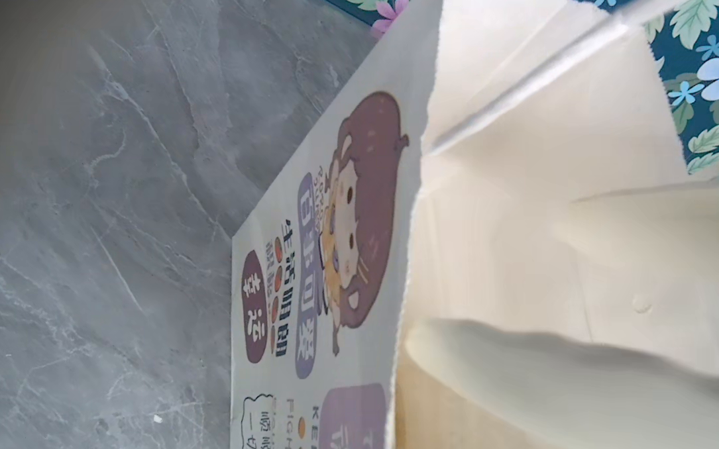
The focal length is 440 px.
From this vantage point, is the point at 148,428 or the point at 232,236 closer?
the point at 148,428

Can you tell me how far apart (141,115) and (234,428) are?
0.762ft

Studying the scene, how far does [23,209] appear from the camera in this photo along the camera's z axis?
12.16 inches

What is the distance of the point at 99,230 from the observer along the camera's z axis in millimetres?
323

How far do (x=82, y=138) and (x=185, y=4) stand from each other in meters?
0.155

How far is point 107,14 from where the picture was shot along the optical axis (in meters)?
0.384

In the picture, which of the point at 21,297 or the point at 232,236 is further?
the point at 232,236

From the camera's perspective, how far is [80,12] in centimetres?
37.4

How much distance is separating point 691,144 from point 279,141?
1.909ft

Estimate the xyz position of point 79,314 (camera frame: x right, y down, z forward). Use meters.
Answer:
(-0.178, 0.055, 0.300)

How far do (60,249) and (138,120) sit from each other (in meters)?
0.107

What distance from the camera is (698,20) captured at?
453 millimetres

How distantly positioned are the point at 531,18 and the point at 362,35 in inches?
15.91

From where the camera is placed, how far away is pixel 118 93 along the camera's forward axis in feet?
1.192

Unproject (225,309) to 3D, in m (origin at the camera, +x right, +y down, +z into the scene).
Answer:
(-0.097, 0.059, 0.336)

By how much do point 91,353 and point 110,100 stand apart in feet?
0.581

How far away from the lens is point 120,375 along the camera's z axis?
11.68 inches

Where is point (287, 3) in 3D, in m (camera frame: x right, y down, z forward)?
(-0.071, -0.211, 0.470)

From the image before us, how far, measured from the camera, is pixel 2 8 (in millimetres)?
351

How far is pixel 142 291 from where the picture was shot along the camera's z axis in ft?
1.047
